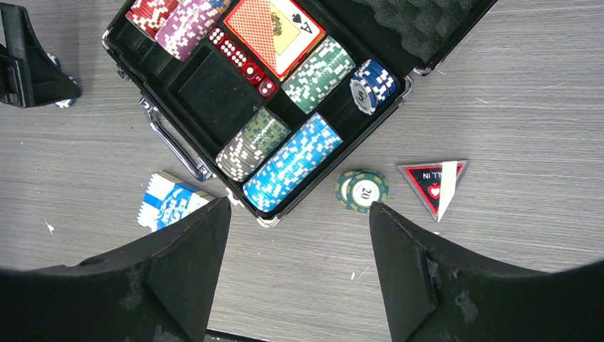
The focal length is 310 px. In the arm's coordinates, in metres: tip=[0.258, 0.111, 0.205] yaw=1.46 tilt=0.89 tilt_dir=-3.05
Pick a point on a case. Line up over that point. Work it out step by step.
Case: pixel (399, 32)
Going straight down, the gripper lands at: (341, 185)
Error right in the image ~ 0.055 m
Error up in the image ~ 0.138 m
Image right, in the arm's axes = (cos(yaw), sin(yaw)) = (cos(1.46), sin(1.46)) = (0.111, 0.994)
Image up, in the arm's axes = (-sin(yaw), cos(yaw)) = (-0.994, 0.111)
Move = error right * image right + error up * image up = 0.055 * (0.111, 0.994) + 0.138 * (-0.994, 0.111) = (-0.131, 0.070) m
Goal = tip + move = (0.258, 0.111) + (-0.131, 0.070) = (0.127, 0.181) m
Distance to move = sqrt((-0.131)**2 + 0.070**2) = 0.149 m
Lined up to begin with (within 0.02 m)? 0.149 >= 0.02, so no
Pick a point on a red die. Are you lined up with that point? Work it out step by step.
Red die: pixel (267, 87)
Going straight down, the gripper lands at: (341, 185)
Error right in the image ~ -0.076 m
Error up in the image ~ 0.101 m
Image right, in the arm's axes = (cos(yaw), sin(yaw)) = (cos(1.46), sin(1.46)) = (0.111, 0.994)
Image up, in the arm's axes = (-sin(yaw), cos(yaw)) = (-0.994, 0.111)
Move = error right * image right + error up * image up = -0.076 * (0.111, 0.994) + 0.101 * (-0.994, 0.111) = (-0.109, -0.064) m
Goal = tip + move = (0.258, 0.111) + (-0.109, -0.064) = (0.149, 0.047) m
Distance to move = sqrt((-0.109)**2 + (-0.064)**2) = 0.126 m
Lined up (within 0.02 m)? 0.126 >= 0.02, so no
